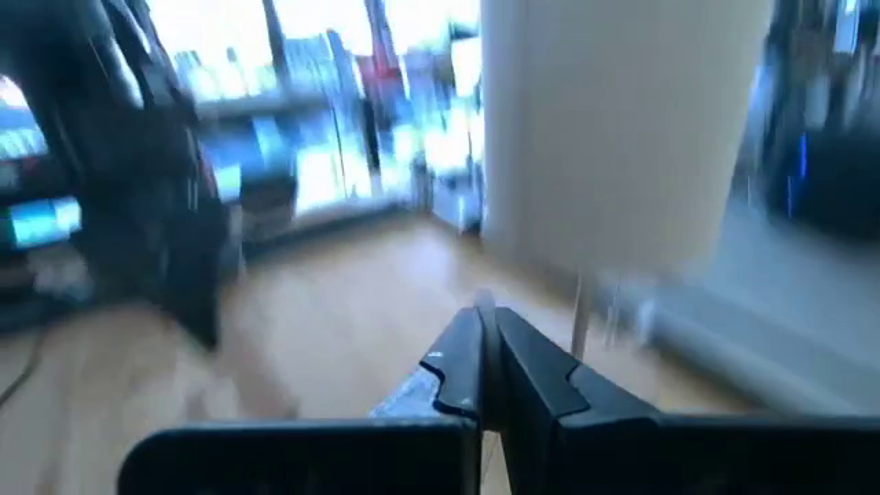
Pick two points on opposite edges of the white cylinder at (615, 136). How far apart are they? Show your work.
Physical size ≈ 13.9 cm
Endpoints: (486, 136), (740, 136)
Size in the image = 740 − 486 = 254 px
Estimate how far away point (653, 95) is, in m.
0.213
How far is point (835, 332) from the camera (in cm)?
172.9
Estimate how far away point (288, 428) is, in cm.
3.4
